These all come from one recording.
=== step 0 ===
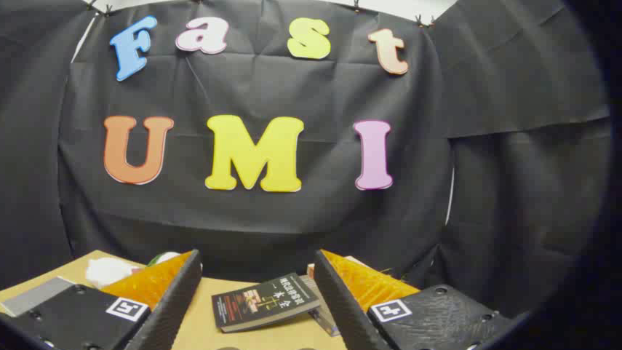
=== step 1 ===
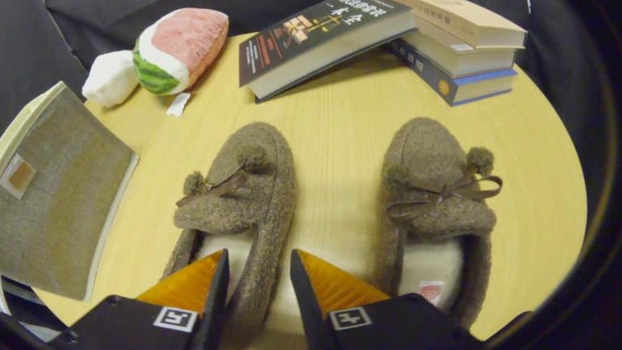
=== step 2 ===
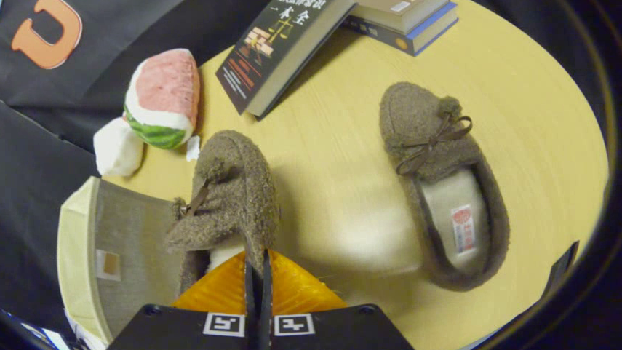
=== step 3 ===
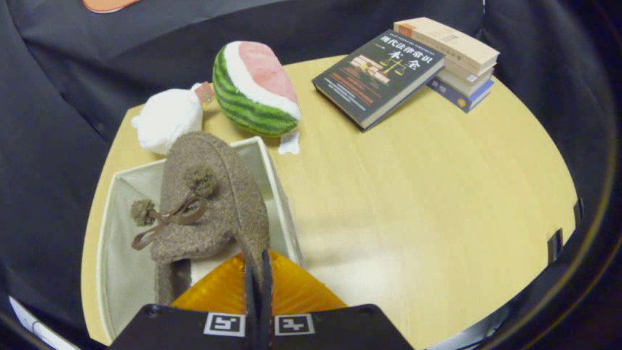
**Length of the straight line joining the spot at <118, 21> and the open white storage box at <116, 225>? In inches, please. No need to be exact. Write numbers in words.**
Twenty-five inches.

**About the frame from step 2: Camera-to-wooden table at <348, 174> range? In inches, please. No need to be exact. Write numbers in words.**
Eleven inches.

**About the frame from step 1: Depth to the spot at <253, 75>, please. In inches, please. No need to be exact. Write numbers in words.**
Eleven inches.

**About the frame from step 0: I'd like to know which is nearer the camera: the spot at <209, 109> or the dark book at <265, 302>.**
The dark book at <265, 302>.

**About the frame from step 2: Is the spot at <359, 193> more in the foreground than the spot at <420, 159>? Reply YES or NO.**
NO.

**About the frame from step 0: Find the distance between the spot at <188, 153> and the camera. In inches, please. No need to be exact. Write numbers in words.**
Thirty inches.

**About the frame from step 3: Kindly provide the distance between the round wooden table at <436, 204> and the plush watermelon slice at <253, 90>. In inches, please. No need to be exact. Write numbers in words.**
Fourteen inches.

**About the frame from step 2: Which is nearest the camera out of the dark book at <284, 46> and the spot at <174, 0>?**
The dark book at <284, 46>.

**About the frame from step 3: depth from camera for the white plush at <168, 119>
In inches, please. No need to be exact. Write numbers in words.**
Thirteen inches.

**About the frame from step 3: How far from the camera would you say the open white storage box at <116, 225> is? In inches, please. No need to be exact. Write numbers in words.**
Seven inches.

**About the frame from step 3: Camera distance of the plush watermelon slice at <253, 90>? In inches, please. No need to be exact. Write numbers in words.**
Thirteen inches.

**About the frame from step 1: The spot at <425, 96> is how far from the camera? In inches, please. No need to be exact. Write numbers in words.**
Eleven inches.

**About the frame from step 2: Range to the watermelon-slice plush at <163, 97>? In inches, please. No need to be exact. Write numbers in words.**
Thirteen inches.

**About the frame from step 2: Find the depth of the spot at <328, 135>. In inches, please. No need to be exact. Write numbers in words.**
Twelve inches.

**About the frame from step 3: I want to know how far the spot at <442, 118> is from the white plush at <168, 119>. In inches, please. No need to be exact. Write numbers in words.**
Twenty-two inches.

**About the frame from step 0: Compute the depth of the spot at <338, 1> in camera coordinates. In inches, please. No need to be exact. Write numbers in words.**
Thirty-four inches.

